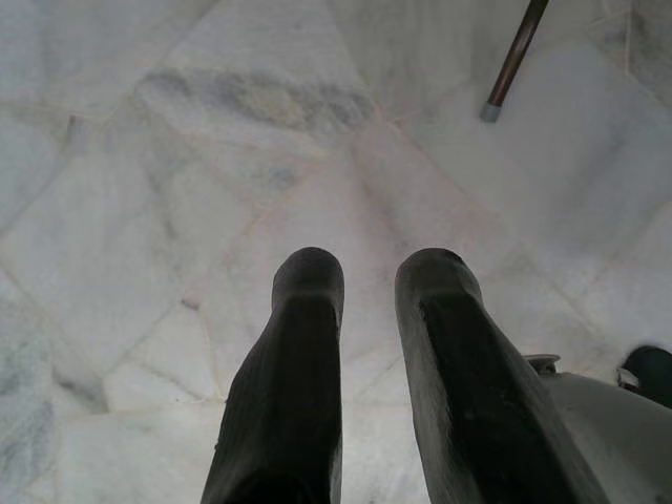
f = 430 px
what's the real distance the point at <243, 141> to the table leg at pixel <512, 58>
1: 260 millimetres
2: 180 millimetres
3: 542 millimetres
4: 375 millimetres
4
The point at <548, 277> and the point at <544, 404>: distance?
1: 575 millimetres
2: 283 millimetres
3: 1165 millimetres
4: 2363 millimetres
1
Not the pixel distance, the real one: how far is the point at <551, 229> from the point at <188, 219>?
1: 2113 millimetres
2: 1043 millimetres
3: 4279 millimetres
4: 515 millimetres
4
